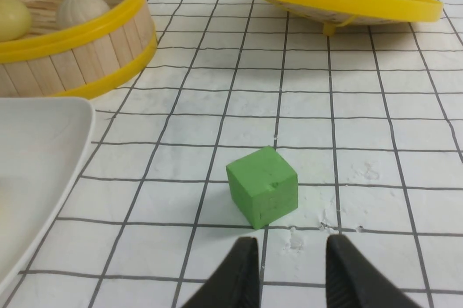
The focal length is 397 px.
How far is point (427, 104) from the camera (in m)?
0.334
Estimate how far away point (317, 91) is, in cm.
35.3
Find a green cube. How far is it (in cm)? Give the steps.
Position in the image: (263, 186)
Opposite edges: (246, 155), (281, 217)
Apparent size = √((281 − 246)² + (217 − 155)²) = 71 px
True size ≈ 4.4 cm
Distance = focal length × true size / apparent size = 397 × 4.4 / 71 = 24.6 cm
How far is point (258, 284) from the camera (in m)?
0.105
